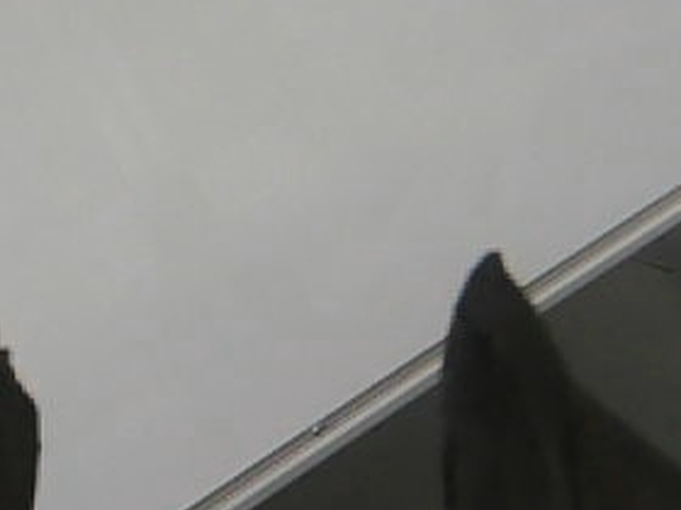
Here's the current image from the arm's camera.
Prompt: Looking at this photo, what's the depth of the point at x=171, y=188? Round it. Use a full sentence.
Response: The distance between the camera and the point at x=171, y=188 comes out to 41 centimetres.

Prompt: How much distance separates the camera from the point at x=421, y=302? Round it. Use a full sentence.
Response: Along the camera's viewing axis, the point at x=421, y=302 is 49 centimetres out.

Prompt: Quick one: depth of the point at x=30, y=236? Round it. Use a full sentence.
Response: Relative to the camera, the point at x=30, y=236 sits at a depth of 39 centimetres.

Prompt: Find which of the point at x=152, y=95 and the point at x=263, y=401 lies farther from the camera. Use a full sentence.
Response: Out of the point at x=152, y=95 and the point at x=263, y=401, the one further from the camera is the point at x=263, y=401.

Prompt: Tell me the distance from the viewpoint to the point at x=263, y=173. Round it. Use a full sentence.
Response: Relative to the camera, the point at x=263, y=173 sits at a depth of 43 centimetres.

